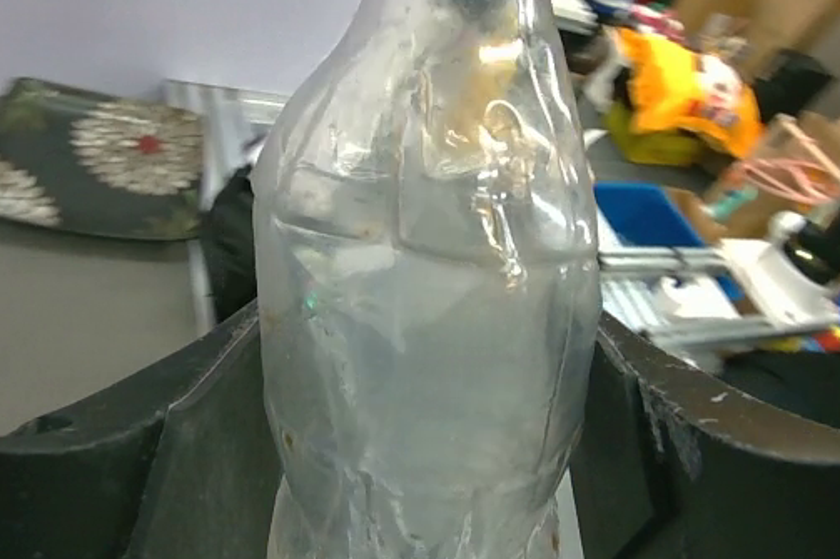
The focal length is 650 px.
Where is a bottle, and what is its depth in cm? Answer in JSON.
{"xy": [423, 182], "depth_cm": 8.5}
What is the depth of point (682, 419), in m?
0.076
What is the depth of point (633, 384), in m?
0.089
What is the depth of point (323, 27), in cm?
79.3
